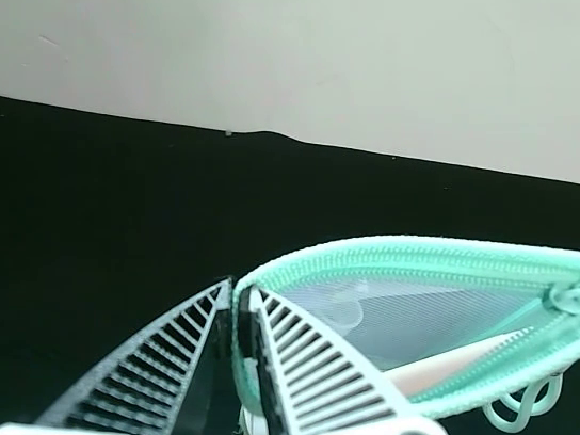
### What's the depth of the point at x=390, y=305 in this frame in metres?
0.174

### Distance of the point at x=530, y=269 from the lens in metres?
0.163

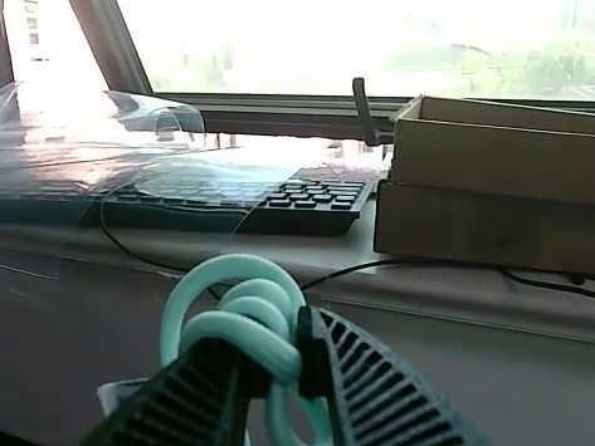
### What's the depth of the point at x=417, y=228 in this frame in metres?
0.361

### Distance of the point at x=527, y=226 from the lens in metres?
0.344

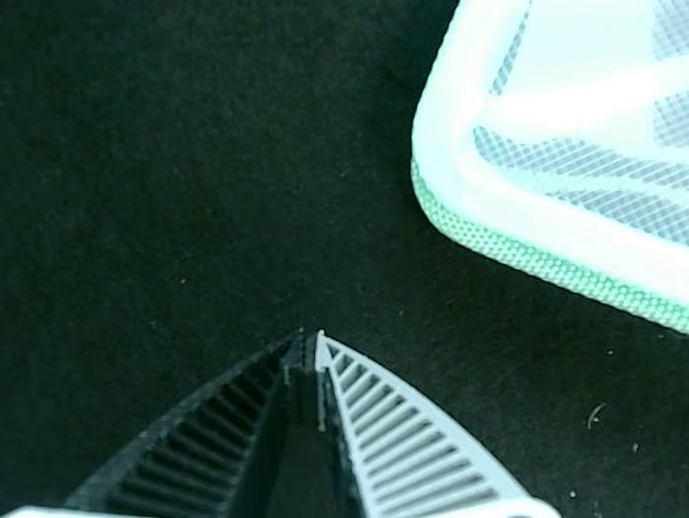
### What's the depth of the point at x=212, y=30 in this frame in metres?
0.167

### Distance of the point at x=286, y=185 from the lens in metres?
0.161

